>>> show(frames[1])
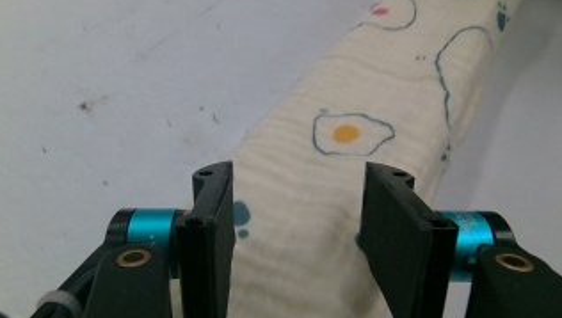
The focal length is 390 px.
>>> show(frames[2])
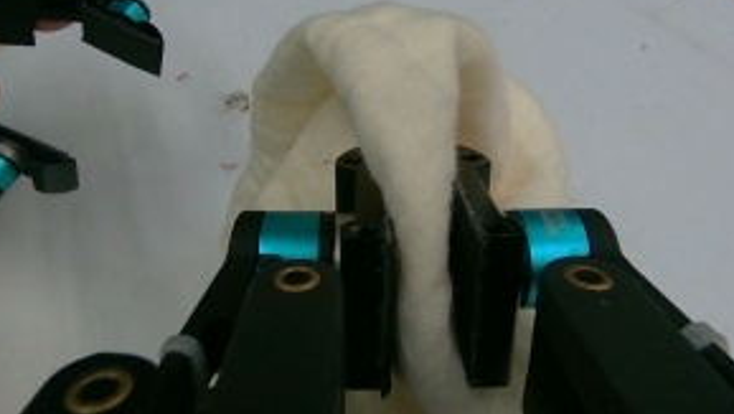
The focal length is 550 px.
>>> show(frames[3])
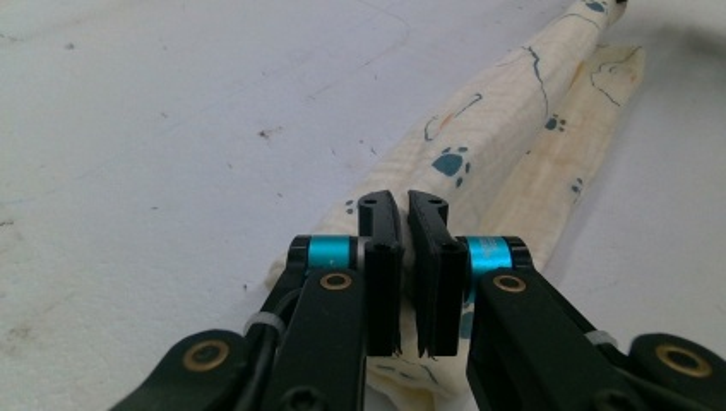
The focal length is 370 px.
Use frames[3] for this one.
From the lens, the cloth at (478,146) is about 144 millimetres away.
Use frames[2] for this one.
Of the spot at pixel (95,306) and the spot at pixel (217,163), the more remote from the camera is the spot at pixel (217,163).
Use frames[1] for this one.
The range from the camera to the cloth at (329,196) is 121 millimetres.
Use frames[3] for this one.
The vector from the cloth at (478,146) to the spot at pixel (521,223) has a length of 49 millimetres.
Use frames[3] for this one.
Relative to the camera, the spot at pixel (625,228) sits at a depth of 179 millimetres.
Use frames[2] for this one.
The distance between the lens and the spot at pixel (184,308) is 264 millimetres.
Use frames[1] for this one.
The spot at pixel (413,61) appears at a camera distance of 186 millimetres.
